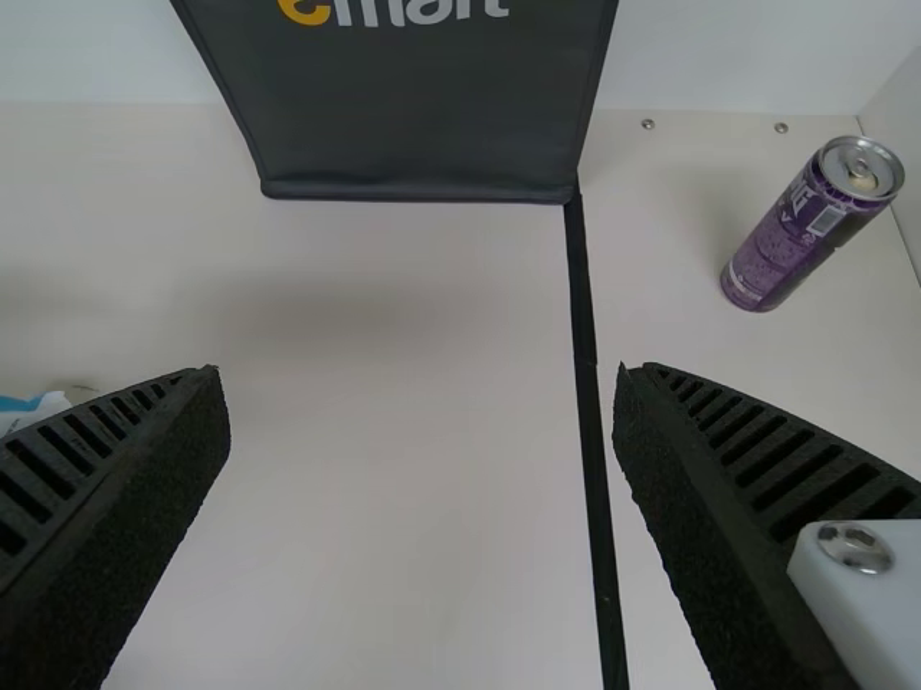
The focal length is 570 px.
(1) How far is the purple can at column 809, row 224 located from the black strip at column 586, row 374?
A) 20.3 inches
B) 12.4 inches
C) 33.2 inches
D) 7.6 inches
Solution: D
(2) Please tell me how long the purple can is.
A) 32.4 inches
B) 10.8 inches
C) 18.7 inches
D) 6.3 inches
Solution: D
(3) The purple can width?
A) 1.0 inches
B) 4.5 inches
C) 2.1 inches
D) 9.8 inches
Solution: C
(4) What's the distance from my viewpoint to the purple can?
A) 72.7 inches
B) 7.1 inches
C) 33.5 inches
D) 15.4 inches
Solution: D
